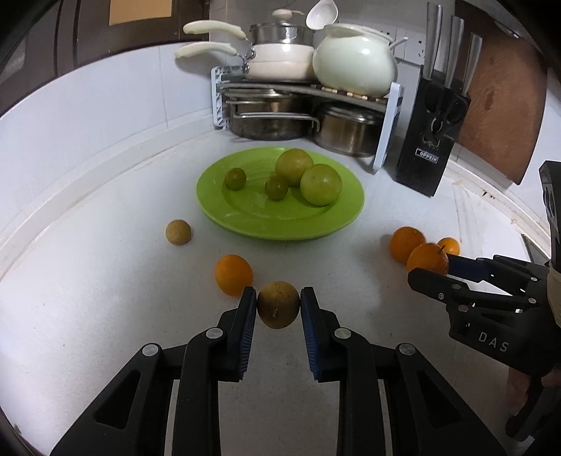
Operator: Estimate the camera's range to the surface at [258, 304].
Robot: Roughly 12 centimeters from the viewpoint.
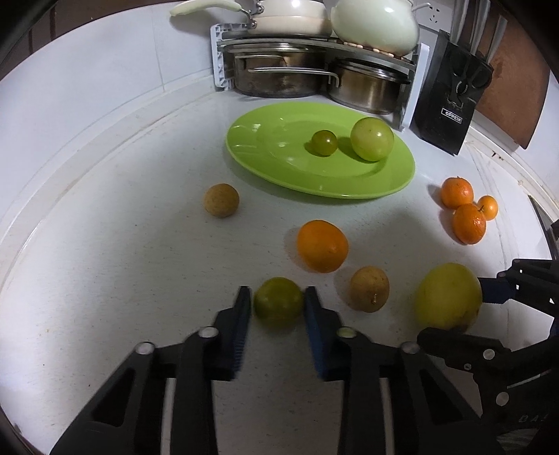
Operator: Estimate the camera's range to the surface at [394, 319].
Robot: Roughly 12 centimeters from the viewpoint.
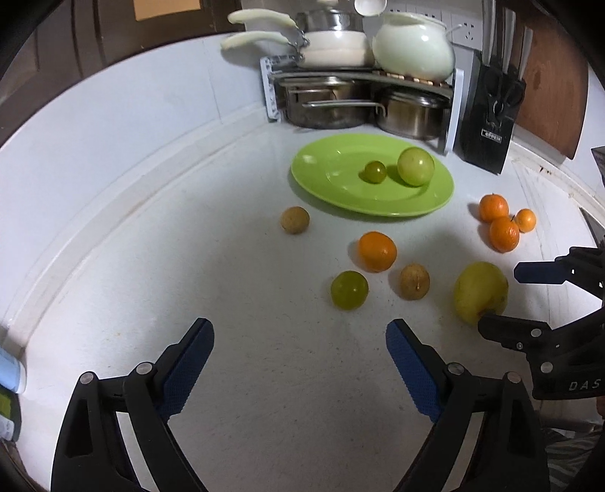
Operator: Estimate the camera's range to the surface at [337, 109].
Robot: Roughly 39 centimeters from the viewpoint.
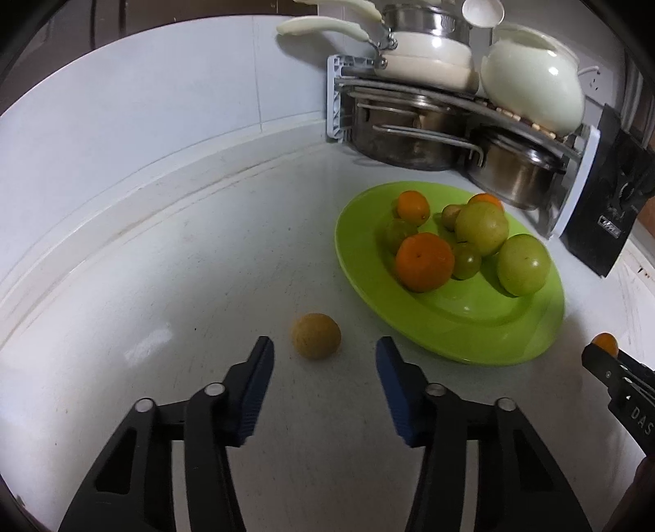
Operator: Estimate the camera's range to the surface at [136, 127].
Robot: Roughly 20 centimeters from the viewpoint.
